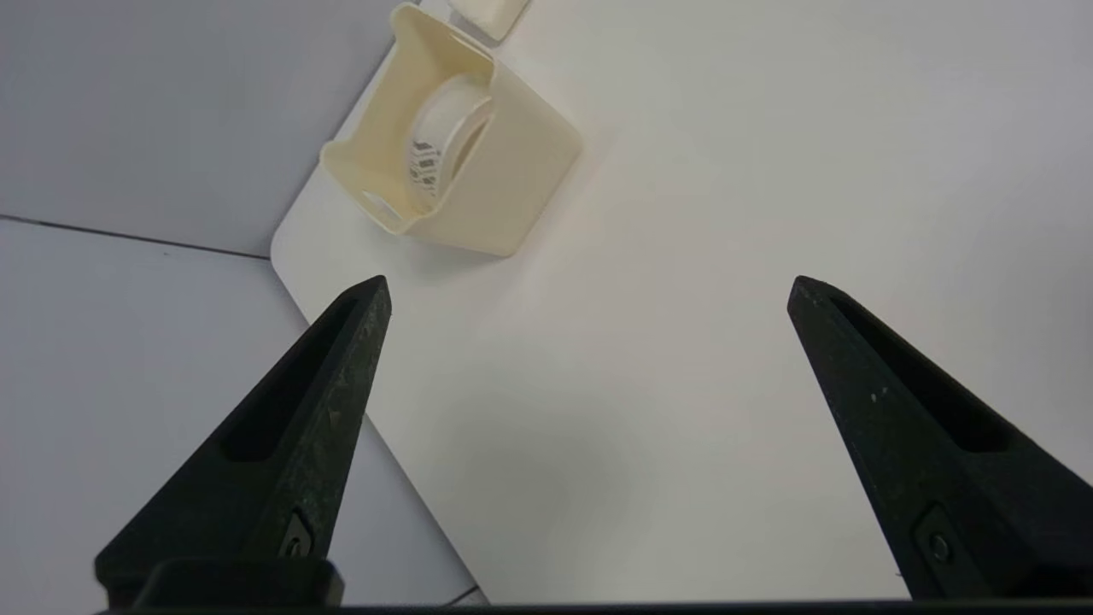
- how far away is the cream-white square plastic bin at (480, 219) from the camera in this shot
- 37.5 centimetres
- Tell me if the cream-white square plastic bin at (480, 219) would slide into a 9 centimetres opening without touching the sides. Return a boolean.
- false
